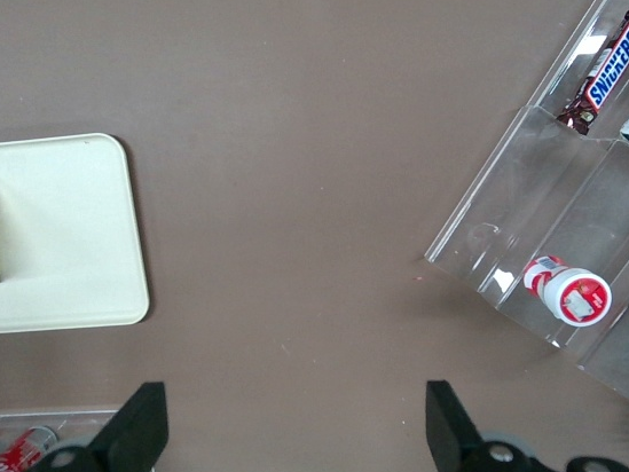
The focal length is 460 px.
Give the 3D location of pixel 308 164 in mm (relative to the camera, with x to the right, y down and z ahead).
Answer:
(-7, -92, 583)

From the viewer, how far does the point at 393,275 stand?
60.0 centimetres

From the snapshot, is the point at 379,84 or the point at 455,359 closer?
the point at 379,84

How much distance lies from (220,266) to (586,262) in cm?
47.2

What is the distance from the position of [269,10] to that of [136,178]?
10.74 inches

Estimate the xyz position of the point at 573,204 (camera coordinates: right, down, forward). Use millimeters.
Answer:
(320, -39, 555)

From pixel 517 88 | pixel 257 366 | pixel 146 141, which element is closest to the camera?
pixel 517 88

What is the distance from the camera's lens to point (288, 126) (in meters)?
0.58

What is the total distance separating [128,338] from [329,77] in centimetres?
45.0

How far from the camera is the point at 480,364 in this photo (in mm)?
611

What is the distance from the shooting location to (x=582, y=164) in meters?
0.55

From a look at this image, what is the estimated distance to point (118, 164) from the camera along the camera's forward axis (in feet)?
1.98

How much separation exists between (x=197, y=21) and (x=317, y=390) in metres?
0.51

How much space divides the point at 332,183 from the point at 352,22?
0.645 ft

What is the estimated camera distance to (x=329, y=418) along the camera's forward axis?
25.42 inches

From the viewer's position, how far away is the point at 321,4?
1.789ft

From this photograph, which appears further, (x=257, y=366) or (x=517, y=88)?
(x=257, y=366)

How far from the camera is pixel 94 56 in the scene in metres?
0.58

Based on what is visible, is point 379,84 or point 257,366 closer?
point 379,84

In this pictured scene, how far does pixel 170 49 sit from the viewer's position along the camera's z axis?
573mm

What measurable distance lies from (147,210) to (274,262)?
0.18m

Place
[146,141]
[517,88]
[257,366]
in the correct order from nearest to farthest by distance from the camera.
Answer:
[517,88], [146,141], [257,366]

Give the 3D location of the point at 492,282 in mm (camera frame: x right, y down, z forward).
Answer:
(230, 60, 583)
